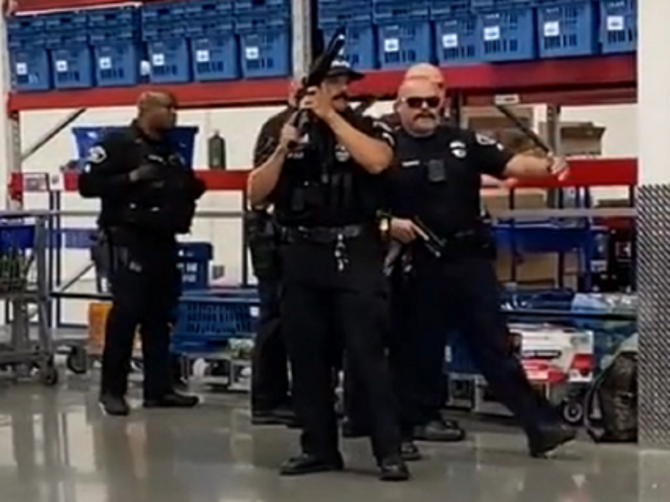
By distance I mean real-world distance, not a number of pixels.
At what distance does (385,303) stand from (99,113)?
8.06m

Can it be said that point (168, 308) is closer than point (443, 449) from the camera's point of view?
No

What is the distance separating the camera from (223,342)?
1057cm

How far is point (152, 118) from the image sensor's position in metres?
9.53

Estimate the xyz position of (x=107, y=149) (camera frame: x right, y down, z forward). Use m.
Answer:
(-1.26, -0.56, 9.54)

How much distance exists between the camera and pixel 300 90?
7359 mm

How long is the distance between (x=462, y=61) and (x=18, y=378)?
416 centimetres

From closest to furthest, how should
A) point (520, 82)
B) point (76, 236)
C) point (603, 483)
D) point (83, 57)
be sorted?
point (603, 483) < point (520, 82) < point (83, 57) < point (76, 236)

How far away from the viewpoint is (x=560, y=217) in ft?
29.7

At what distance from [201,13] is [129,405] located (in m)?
2.40

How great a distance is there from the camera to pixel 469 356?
27.5 feet

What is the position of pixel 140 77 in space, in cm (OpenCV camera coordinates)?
(-125, -111, 1102)

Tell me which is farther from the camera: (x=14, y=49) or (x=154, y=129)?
(x=14, y=49)

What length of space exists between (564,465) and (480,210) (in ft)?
4.06

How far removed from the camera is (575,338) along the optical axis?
862cm

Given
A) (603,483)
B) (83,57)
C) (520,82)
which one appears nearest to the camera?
(603,483)

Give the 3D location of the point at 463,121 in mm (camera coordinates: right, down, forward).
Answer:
(752, -757, 10067)

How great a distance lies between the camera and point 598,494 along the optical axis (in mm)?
7077

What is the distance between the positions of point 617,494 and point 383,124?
1943 mm

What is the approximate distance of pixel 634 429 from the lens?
8.31m

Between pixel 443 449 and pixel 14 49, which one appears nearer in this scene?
pixel 443 449

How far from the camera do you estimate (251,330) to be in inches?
415

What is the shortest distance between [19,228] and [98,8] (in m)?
1.53
